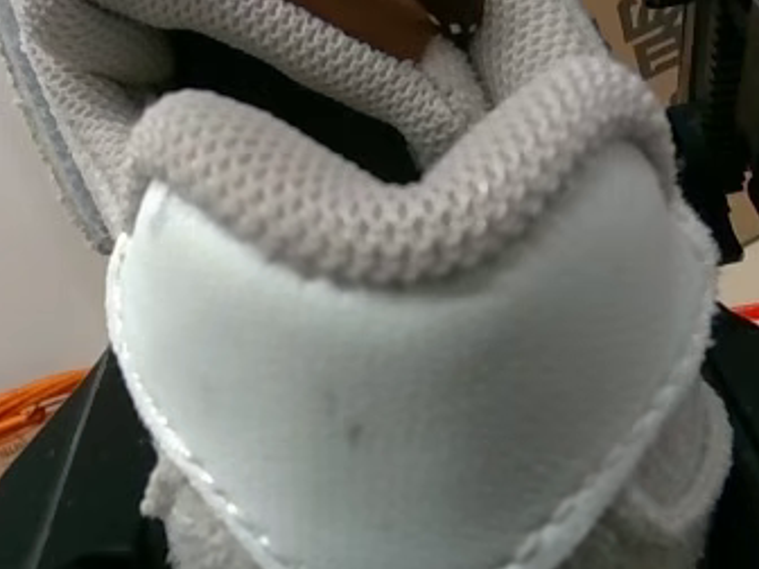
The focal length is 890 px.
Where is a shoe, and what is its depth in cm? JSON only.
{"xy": [412, 267], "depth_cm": 5.4}
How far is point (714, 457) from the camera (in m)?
0.065
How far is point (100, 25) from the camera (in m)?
0.067
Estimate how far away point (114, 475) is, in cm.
6.6
